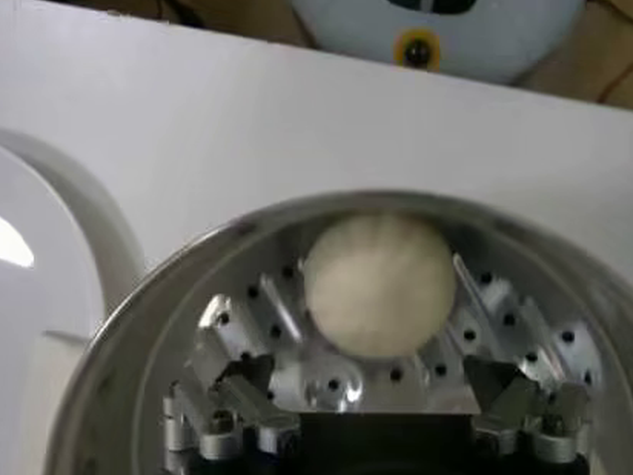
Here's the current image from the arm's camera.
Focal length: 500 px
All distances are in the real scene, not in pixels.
Work out how far point column 211, row 140 is from point column 285, row 97. roughly 7.1cm
Report the depth value at point column 155, row 225. roughly 43.7cm
What's the distance from my viewpoint to point column 601, row 66? roughly 107.3cm
